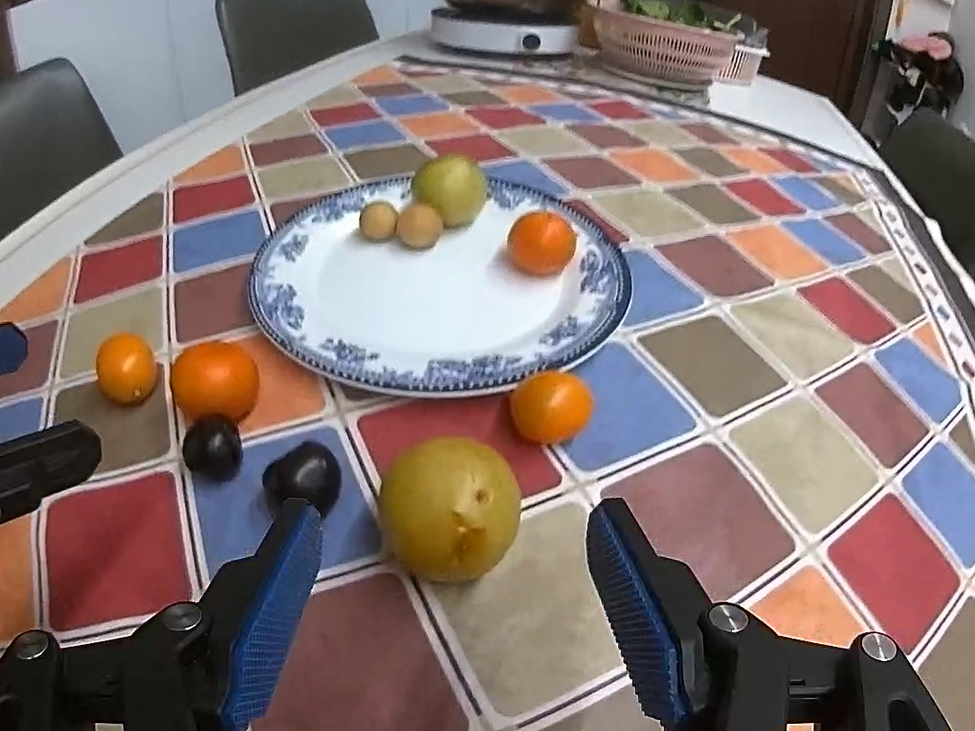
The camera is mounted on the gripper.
Which object, the green-yellow round fruit at (448,189) or the large yellow-green pear-like fruit at (451,510), has more distance to the camera?
Answer: green-yellow round fruit
Planning a pinch grasp: is the small orange fruit at (552,404) narrower than the 2.1in finger gap?
Answer: yes
Tell me the distance between the camera and the small orange fruit at (552,404). (Unit: inches) Digits only.
Answer: 8.8
how wide would u say the small orange tangerine at (541,243) is
(Unit: inches) Digits only.
Answer: 1.6
In this image, is the large yellow-green pear-like fruit at (451,510) narrower than 4.4in?
Answer: yes
nearer the camera? the small orange tangerine at (541,243) or the white cooker at (505,13)
Answer: small orange tangerine
